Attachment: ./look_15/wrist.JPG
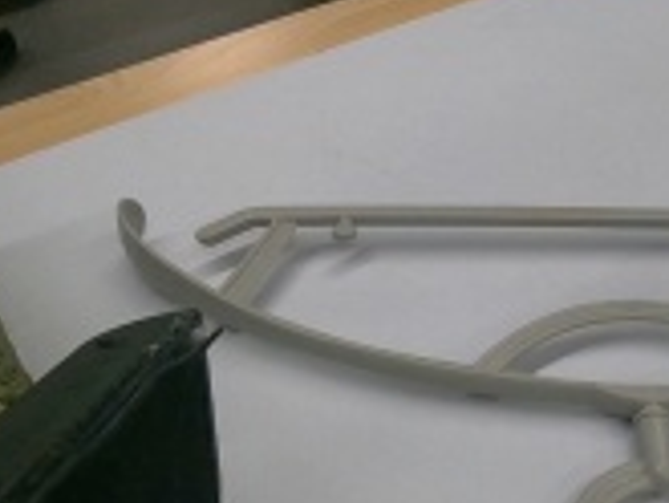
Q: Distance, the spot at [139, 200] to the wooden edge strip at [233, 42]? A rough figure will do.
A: I get 0.19 m.
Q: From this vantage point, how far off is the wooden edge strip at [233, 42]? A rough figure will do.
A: The camera is 0.57 m from the wooden edge strip at [233, 42].
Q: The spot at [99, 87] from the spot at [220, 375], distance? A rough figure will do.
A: My estimate is 0.27 m.
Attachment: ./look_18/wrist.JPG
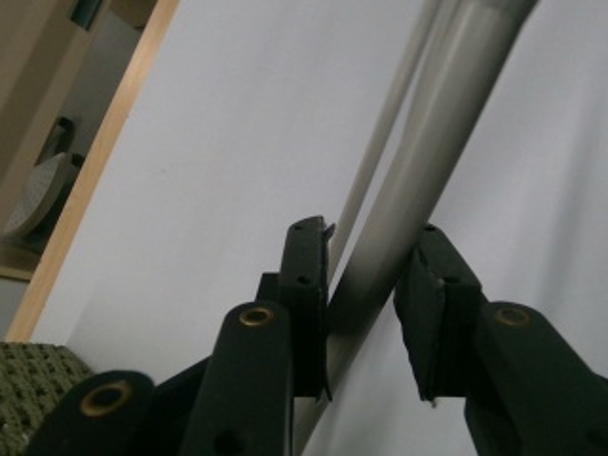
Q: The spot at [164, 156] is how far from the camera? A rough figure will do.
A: 0.36 m.
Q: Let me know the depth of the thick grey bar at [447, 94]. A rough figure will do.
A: Estimated at 0.07 m.
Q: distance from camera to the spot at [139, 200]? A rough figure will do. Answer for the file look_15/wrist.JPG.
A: It's about 0.42 m away.
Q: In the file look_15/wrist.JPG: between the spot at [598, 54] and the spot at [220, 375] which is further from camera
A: My answer is the spot at [598, 54].
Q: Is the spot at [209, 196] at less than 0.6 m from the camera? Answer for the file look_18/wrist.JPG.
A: yes
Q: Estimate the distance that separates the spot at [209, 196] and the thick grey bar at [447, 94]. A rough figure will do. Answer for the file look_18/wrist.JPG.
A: approx 0.26 m
